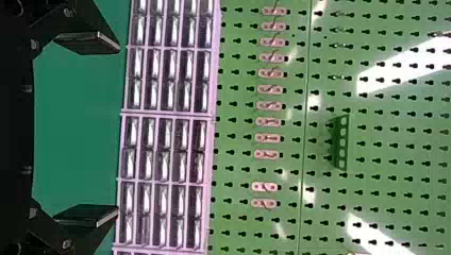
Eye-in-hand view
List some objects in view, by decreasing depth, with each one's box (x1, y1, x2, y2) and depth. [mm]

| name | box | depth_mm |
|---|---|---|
| pink pegboard hook | [251, 182, 279, 192] | 704 |
| metal pegboard hook | [251, 199, 278, 210] | 700 |
| green pegboard | [210, 0, 451, 255] | 657 |

